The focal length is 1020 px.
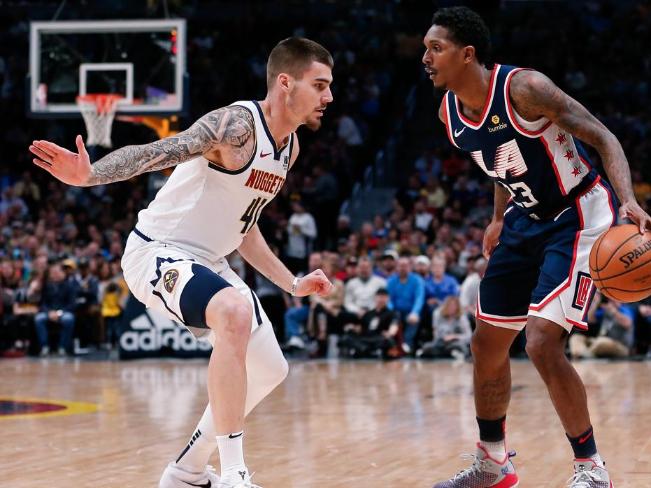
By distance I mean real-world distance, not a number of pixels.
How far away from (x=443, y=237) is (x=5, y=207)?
334 inches

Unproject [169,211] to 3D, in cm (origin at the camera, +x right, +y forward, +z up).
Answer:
(-71, 473, 15)

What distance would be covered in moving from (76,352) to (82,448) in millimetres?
9307

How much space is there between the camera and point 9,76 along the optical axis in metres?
22.2

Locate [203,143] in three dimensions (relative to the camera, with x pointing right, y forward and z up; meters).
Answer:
(-0.51, 4.31, 0.42)

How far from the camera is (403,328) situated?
14341 millimetres

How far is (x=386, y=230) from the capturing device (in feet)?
56.4

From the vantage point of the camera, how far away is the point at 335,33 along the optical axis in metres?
22.7

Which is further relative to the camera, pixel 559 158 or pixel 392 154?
pixel 392 154

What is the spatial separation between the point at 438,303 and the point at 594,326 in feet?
7.00

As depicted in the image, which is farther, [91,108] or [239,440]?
[91,108]

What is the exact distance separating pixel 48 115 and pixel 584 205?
10166 millimetres

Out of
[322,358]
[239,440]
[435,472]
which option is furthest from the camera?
[322,358]

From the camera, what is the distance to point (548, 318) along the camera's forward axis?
4497 millimetres

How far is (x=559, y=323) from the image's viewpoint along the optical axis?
14.7 feet

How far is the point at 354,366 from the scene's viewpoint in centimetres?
1311

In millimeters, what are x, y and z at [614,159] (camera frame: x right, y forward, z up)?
(1255, 4396, 369)

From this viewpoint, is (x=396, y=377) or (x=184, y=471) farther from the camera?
(x=396, y=377)

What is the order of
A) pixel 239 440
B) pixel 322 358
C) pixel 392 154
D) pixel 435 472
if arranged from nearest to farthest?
pixel 239 440
pixel 435 472
pixel 322 358
pixel 392 154

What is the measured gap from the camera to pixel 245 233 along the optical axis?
483cm

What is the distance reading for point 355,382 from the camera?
35.3 ft

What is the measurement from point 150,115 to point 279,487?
920cm

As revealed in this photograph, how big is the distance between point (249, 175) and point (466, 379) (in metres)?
6.83
